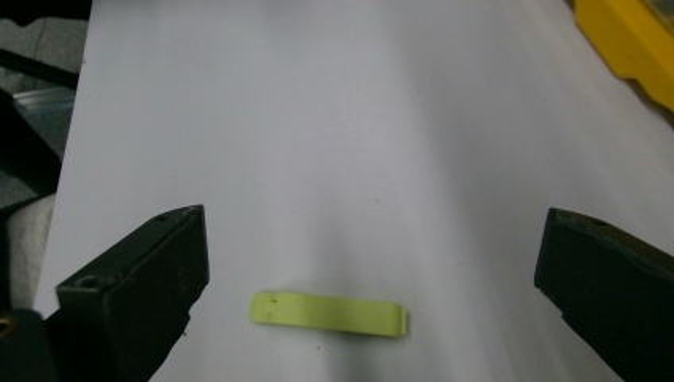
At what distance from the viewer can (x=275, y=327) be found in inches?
5.89

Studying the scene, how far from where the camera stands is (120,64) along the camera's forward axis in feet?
0.76

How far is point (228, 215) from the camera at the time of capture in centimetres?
17.5

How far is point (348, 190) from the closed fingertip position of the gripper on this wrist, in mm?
64

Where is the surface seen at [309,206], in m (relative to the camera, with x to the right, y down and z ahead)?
(-0.014, 0.008, 0.174)

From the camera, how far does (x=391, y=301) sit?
15.1 centimetres

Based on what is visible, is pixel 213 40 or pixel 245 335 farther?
pixel 213 40

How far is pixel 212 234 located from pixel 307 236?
4.8 cm

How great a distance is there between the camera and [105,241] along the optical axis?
0.569 ft

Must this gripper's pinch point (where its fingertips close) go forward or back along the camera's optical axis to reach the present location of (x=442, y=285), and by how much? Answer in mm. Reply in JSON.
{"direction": "forward", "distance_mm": 40}

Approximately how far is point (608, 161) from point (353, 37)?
161 millimetres

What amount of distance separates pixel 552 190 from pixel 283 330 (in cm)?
14.3

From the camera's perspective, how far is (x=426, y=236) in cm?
16.2

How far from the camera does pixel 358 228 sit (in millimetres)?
167

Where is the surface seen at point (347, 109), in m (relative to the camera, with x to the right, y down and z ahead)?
(0.006, -0.047, 0.199)

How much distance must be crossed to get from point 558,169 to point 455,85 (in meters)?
0.07

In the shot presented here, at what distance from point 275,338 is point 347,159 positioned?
0.305 ft

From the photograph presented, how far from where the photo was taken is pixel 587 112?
0.613 feet

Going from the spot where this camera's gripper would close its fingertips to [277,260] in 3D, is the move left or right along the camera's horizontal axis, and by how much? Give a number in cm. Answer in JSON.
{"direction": "left", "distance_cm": 3.7}

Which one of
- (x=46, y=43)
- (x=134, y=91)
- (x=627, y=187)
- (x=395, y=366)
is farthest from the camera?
(x=46, y=43)

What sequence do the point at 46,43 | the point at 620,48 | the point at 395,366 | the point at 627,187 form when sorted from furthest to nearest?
the point at 46,43 > the point at 620,48 > the point at 627,187 > the point at 395,366

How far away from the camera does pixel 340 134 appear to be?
19.2 cm

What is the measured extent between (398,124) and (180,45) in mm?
159

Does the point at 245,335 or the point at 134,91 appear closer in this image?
the point at 245,335

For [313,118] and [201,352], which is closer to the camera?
[201,352]

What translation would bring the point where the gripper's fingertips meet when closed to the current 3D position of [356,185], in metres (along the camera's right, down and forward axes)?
(0.002, -0.009, 0.065)

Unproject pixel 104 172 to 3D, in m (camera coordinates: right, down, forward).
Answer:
(-0.130, -0.010, 0.192)
